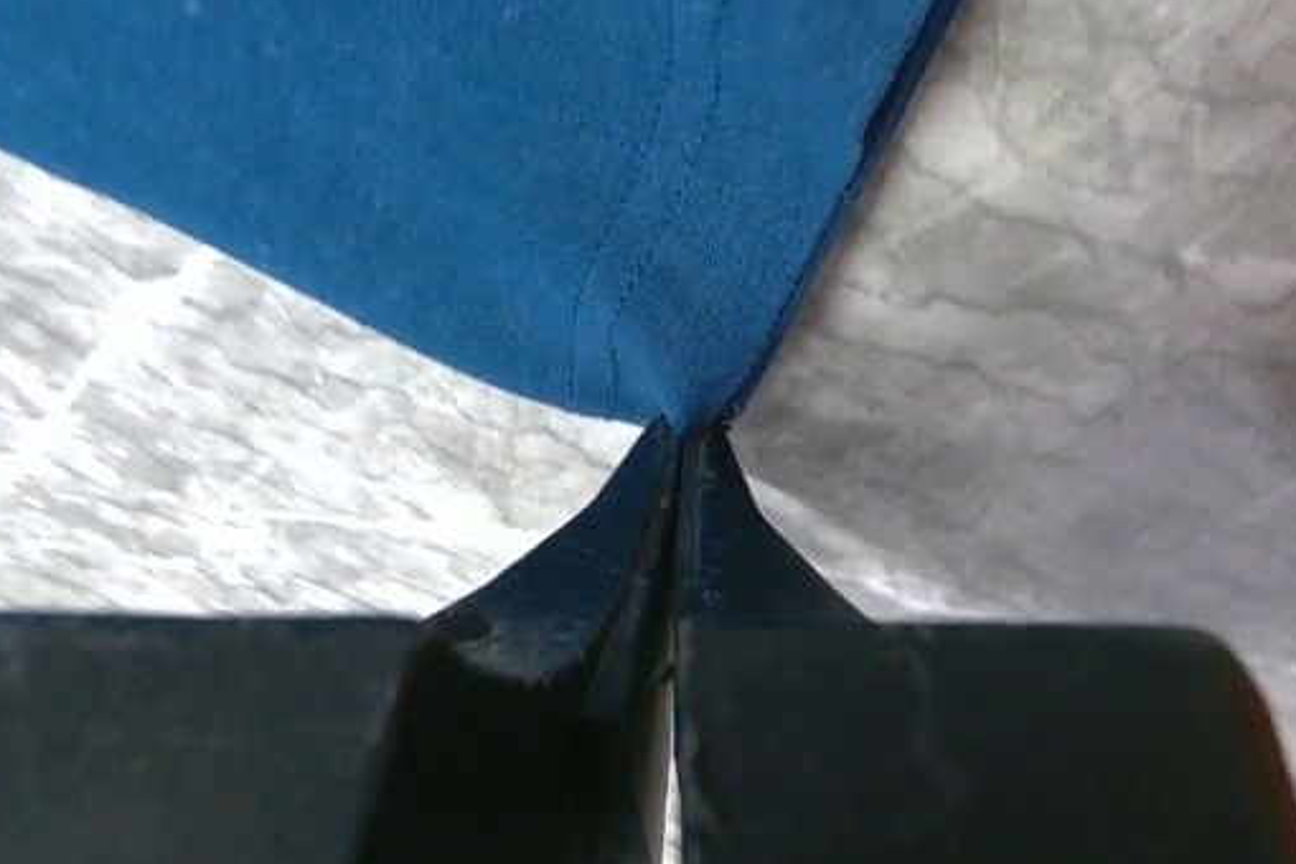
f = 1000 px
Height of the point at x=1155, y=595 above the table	0.000 m
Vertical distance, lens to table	0.122 m
